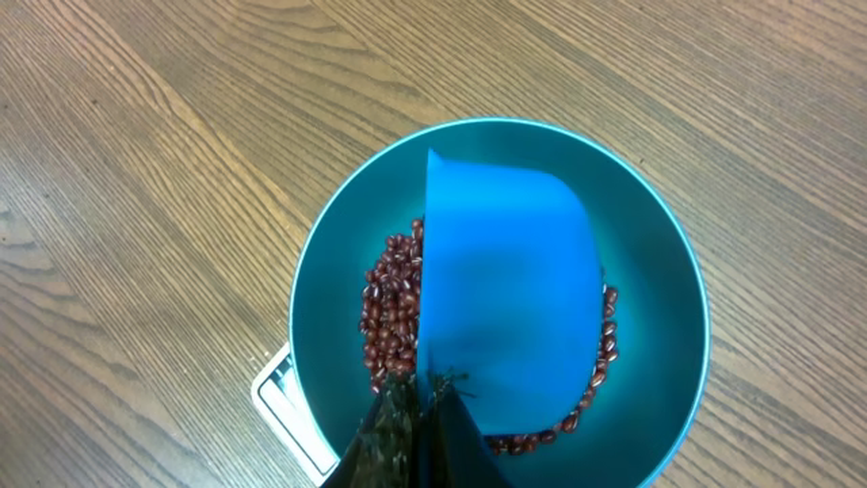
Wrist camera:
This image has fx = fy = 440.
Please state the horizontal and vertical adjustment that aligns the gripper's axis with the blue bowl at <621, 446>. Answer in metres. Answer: You'd move 0.079m right and 0.081m down.
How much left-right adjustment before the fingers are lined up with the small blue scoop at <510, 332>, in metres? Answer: Should be 0.019m right.
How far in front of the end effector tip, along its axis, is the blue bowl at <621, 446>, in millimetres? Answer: That'd be 57mm.
